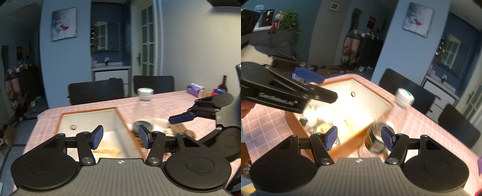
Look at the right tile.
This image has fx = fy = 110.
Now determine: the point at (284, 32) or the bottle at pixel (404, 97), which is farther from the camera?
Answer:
That would be the point at (284, 32).
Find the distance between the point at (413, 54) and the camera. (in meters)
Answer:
It's roughly 1.617 meters from the lens.
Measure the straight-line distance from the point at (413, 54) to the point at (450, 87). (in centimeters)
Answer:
~113.0 centimeters
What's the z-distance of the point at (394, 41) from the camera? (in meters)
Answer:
About 1.724 meters.
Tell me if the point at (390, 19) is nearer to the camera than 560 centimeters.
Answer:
Yes.
